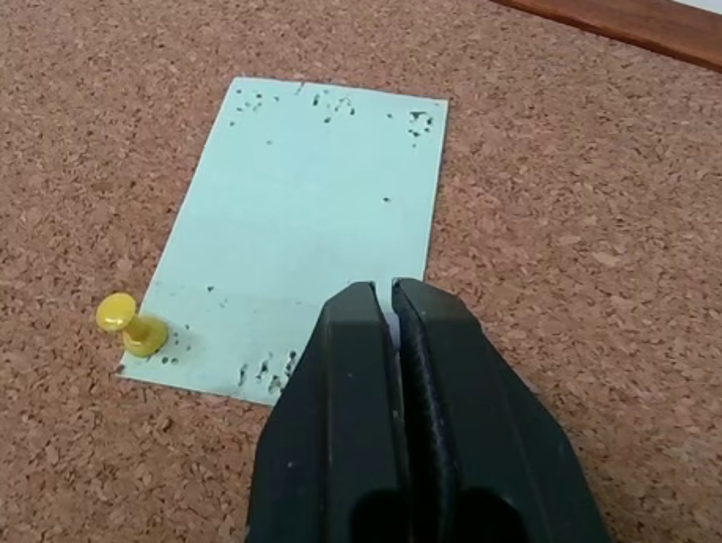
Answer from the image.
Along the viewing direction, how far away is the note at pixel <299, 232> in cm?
12.4 cm.
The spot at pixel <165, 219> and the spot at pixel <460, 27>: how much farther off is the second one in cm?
3.2 cm.
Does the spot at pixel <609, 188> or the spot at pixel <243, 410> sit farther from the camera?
The spot at pixel <609, 188>.
